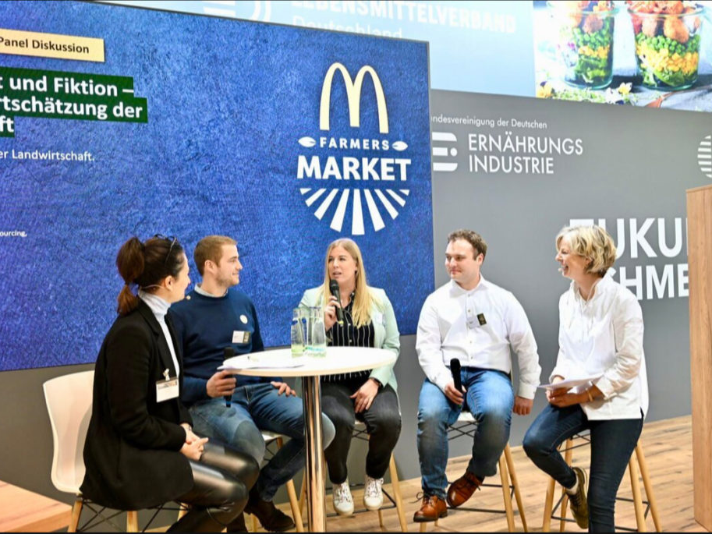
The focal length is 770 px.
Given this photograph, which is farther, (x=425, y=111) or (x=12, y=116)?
(x=425, y=111)

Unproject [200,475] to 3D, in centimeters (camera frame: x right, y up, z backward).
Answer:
(-53, -71, -262)

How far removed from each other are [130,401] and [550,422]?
176 cm

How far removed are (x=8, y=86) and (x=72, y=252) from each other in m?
0.76

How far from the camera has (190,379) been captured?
10.8ft

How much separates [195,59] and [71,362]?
5.11 ft

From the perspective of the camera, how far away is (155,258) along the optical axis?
270 centimetres

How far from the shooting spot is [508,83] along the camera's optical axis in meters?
7.31

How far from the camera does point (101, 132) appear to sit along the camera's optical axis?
11.6 feet

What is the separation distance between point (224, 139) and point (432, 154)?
4.60 feet

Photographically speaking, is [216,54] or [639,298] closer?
[216,54]

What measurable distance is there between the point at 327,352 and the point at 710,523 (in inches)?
74.1

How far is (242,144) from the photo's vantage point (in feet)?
12.8

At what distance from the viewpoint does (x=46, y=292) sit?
342cm

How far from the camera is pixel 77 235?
11.4 ft

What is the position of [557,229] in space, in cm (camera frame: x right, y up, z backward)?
(140, 26, -537)

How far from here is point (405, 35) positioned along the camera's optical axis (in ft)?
21.6

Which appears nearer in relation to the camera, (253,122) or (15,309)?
(15,309)

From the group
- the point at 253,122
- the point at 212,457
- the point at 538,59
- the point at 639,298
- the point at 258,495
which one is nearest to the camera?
the point at 212,457

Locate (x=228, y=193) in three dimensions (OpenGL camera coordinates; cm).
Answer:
(-63, 37, -386)

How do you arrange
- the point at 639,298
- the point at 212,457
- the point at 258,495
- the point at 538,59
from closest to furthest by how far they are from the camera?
the point at 212,457
the point at 258,495
the point at 639,298
the point at 538,59

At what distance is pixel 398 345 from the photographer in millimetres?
3822

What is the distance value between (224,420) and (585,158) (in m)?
3.42
